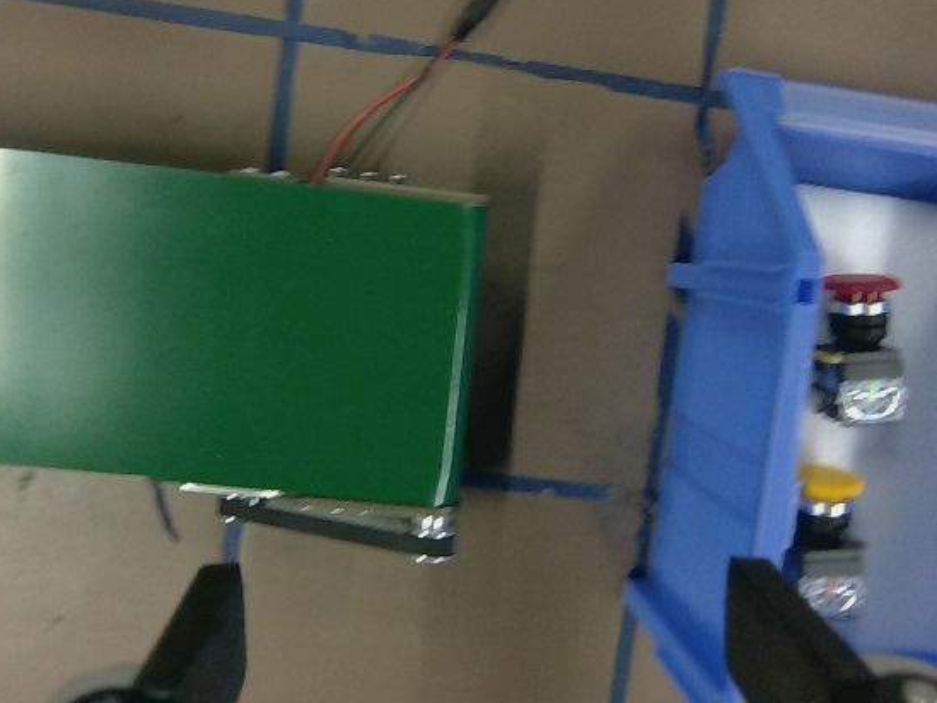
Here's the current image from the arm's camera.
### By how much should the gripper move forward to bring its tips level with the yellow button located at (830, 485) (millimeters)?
That'd be 253 millimeters.

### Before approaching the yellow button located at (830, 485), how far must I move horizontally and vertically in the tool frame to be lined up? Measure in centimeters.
To center the yellow button located at (830, 485) on the tool axis, the gripper moves 20.3 centimeters to the right and 7.2 centimeters down.

